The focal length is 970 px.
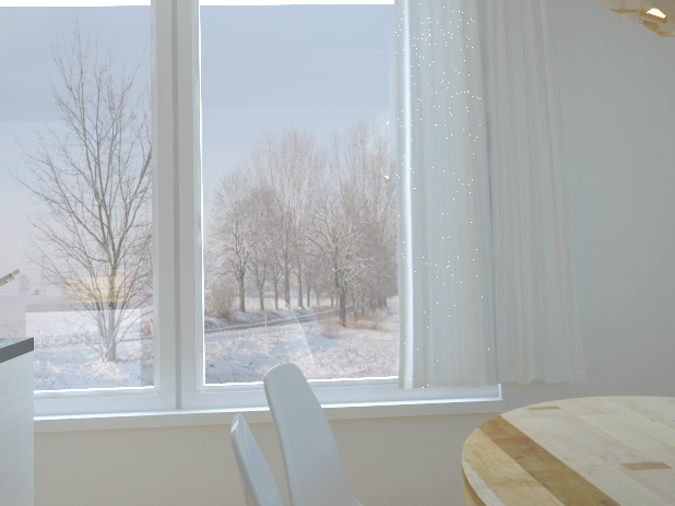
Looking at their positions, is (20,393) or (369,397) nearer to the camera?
(20,393)

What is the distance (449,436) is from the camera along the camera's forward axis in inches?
164

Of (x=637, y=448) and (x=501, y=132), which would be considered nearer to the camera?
(x=637, y=448)

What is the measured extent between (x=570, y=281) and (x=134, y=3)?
7.33 feet

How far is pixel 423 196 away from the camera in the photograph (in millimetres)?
4118

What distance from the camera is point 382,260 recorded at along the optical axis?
424 centimetres

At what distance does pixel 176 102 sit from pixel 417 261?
1.26 meters

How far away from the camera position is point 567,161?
13.5 feet

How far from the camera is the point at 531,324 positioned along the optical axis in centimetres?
405

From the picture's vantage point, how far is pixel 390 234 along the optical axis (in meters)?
4.24

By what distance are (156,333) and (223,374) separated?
0.33 m

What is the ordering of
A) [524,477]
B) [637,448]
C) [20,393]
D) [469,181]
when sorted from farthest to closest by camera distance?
1. [469,181]
2. [20,393]
3. [637,448]
4. [524,477]

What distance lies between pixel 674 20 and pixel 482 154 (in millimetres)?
2218

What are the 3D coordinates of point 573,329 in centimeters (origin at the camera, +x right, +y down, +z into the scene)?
(100, 32, 411)

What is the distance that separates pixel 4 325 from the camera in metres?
4.15

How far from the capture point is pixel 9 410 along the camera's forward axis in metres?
2.79

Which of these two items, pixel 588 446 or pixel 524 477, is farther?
pixel 588 446

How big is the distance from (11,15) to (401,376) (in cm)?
228

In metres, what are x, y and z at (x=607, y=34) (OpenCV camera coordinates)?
(1.20, -0.97, 4.20)

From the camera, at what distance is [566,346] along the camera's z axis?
13.5 ft

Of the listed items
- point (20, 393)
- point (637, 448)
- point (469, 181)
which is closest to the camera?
point (637, 448)

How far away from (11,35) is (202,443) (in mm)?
1919

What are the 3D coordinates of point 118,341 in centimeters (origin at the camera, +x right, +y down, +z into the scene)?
(-93, 37, 418)
